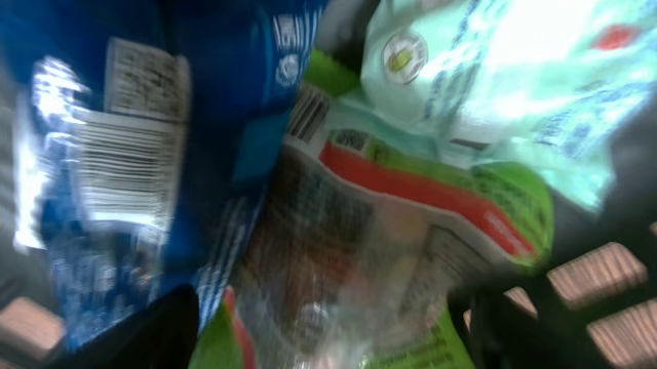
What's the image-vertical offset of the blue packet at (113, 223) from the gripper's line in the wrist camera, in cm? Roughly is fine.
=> up by 2
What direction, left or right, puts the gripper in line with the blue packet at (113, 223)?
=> left
